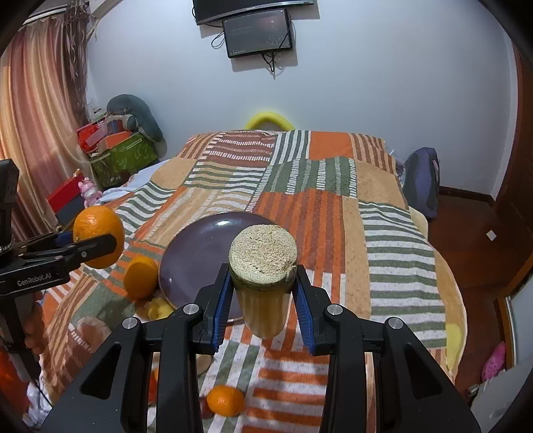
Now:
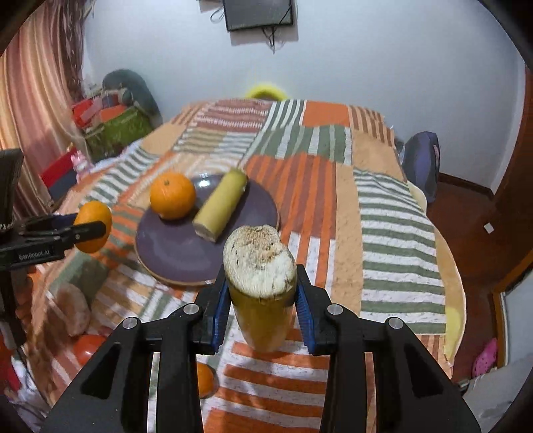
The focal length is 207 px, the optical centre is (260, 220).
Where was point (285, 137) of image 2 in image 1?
[294, 172]
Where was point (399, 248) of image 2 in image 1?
[402, 275]
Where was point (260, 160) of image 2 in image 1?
[271, 197]
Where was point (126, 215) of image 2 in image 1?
[146, 252]
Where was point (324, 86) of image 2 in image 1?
[324, 110]
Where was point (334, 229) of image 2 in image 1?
[344, 263]
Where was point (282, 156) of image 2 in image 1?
[292, 192]
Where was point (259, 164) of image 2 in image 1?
[270, 201]
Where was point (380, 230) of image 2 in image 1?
[385, 261]
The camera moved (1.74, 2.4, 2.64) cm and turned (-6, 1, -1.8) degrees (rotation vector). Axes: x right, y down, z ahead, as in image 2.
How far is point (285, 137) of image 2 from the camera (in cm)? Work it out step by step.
Same point in image 1: (294, 172)
Lens distortion: too large to triangulate
Depth: about 41.0 cm
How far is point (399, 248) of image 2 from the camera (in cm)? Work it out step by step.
Same point in image 1: (402, 275)
Lens distortion: too large to triangulate
Depth: about 21.5 cm
